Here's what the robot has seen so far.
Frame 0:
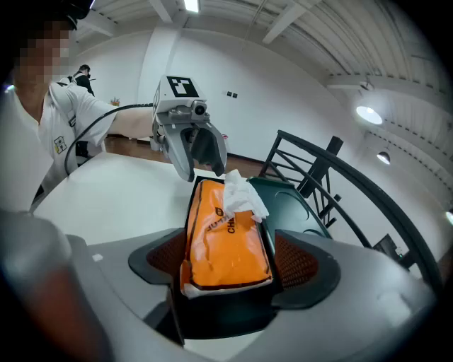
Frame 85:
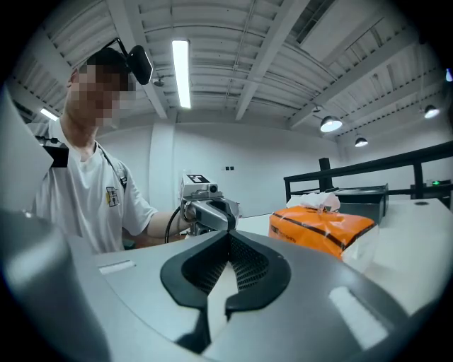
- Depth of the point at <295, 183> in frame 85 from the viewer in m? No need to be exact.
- 2.8m
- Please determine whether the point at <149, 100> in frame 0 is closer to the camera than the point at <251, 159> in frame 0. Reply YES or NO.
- YES
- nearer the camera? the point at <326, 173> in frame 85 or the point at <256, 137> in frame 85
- the point at <326, 173> in frame 85
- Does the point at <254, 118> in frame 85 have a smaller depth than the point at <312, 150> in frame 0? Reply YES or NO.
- NO
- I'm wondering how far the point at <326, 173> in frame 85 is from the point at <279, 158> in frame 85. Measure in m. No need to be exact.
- 2.2m
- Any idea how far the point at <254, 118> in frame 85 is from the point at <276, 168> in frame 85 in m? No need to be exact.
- 1.6m
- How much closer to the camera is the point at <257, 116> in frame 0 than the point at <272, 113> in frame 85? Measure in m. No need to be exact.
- 0.6m
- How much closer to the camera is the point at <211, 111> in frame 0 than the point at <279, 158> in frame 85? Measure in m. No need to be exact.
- 0.8m
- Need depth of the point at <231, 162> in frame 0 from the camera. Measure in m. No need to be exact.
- 2.4m
